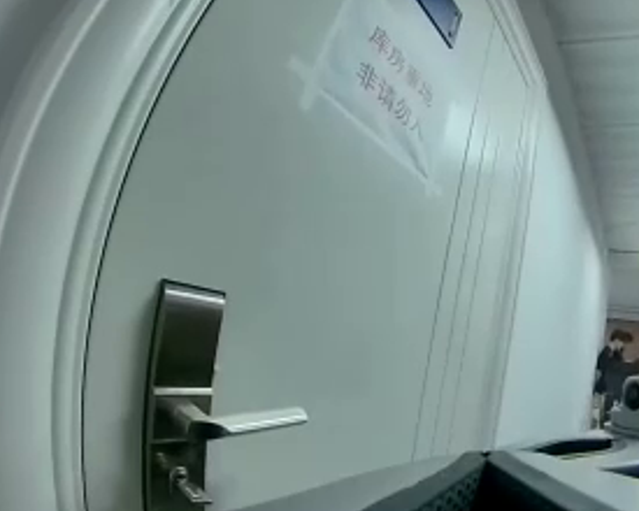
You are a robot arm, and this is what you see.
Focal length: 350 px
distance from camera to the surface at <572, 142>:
154.8 cm.
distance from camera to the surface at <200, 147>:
39.3 cm.
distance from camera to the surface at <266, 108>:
43.6 cm.
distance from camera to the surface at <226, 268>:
42.1 cm.
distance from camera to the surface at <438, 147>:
67.3 cm.
